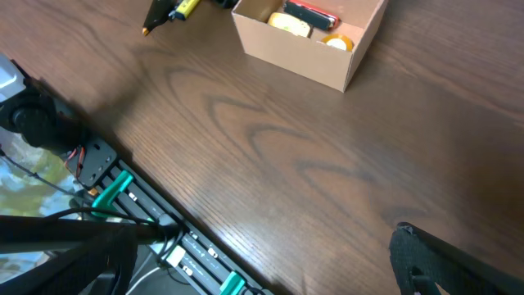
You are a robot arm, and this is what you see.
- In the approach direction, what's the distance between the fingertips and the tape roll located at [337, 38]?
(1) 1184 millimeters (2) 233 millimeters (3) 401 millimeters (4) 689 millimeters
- 3
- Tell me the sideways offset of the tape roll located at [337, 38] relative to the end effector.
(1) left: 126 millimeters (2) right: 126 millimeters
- 2
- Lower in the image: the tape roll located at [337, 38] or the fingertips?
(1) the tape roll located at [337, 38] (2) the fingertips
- 2
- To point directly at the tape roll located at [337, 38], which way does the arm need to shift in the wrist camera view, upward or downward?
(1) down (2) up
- 2
